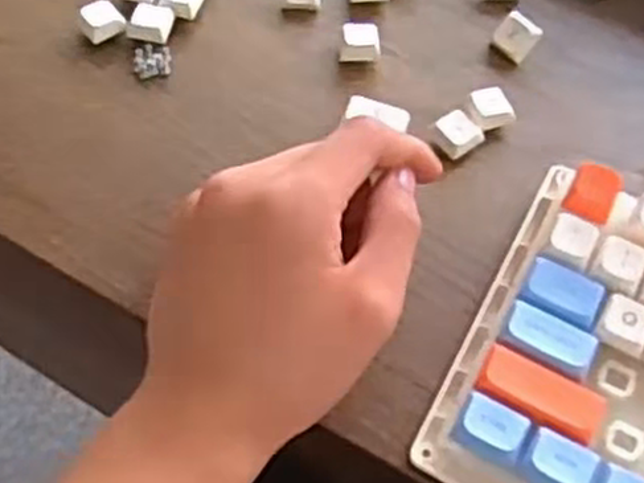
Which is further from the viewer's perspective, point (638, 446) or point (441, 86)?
point (441, 86)

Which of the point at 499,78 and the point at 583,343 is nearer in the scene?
the point at 583,343

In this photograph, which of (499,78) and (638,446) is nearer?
(638,446)

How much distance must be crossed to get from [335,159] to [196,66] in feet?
0.448

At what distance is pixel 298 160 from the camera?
1.042ft

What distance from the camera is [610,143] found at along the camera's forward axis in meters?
0.426

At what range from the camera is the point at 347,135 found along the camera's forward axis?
0.328m

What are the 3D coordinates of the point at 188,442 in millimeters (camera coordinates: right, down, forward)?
(-41, 62, 307)

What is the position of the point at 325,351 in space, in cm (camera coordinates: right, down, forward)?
(0.1, 3.4, 31.2)

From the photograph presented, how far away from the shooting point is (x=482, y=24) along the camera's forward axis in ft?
1.493

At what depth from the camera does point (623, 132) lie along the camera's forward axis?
43.0 centimetres

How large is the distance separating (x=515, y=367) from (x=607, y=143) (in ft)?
0.448

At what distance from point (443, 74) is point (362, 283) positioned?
15.9 centimetres

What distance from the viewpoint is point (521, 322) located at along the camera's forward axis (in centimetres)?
34.1

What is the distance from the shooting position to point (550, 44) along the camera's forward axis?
0.452 m

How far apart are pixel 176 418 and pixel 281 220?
0.229ft

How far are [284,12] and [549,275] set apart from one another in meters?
0.186

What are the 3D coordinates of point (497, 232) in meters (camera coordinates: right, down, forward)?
(0.071, -0.004, 0.397)

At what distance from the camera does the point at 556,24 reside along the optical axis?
458mm

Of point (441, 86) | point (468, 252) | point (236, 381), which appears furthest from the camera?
point (441, 86)

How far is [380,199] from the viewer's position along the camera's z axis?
0.335m

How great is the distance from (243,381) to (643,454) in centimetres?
13.5

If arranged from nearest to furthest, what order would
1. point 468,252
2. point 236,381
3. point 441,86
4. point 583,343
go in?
point 236,381 < point 583,343 < point 468,252 < point 441,86
